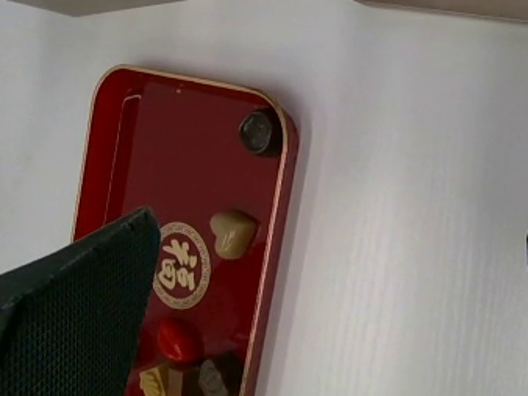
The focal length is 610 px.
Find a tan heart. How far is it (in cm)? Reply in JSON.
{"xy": [233, 233], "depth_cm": 35.4}
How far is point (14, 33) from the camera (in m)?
0.494
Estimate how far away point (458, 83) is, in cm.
30.2
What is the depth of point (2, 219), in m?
0.494
